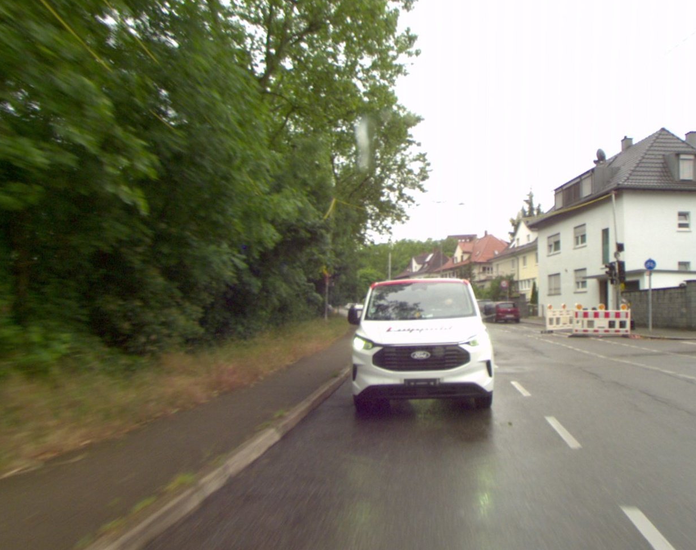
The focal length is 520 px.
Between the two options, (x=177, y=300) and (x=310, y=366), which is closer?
(x=177, y=300)

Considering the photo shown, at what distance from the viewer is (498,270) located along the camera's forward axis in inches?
2573

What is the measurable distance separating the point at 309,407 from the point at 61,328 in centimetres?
367

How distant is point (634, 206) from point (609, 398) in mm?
24445

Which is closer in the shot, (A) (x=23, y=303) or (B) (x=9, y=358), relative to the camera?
(B) (x=9, y=358)

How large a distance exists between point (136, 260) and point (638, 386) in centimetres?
871

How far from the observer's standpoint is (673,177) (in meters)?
28.6

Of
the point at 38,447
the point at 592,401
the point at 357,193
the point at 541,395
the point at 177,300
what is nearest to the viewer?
the point at 38,447

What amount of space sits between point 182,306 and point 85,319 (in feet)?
7.93

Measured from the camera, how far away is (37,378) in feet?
21.0

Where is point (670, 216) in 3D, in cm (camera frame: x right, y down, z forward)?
(1850, -332, 2827)

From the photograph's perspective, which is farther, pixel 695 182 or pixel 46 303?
pixel 695 182

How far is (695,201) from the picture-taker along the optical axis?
2834 centimetres

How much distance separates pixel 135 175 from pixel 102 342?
13.8 feet

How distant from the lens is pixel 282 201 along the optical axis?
1043cm

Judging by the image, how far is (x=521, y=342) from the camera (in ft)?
62.4

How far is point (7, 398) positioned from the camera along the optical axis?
589 cm

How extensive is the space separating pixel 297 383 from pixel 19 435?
17.2ft

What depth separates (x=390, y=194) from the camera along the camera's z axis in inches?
1243

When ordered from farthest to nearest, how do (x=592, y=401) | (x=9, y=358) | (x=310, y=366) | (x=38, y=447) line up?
1. (x=310, y=366)
2. (x=592, y=401)
3. (x=9, y=358)
4. (x=38, y=447)

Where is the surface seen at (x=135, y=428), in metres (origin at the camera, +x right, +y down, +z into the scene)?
(-2.35, 1.74, 5.93)

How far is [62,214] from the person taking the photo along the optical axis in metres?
6.80

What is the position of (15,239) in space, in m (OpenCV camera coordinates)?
(-3.96, -0.40, 6.67)
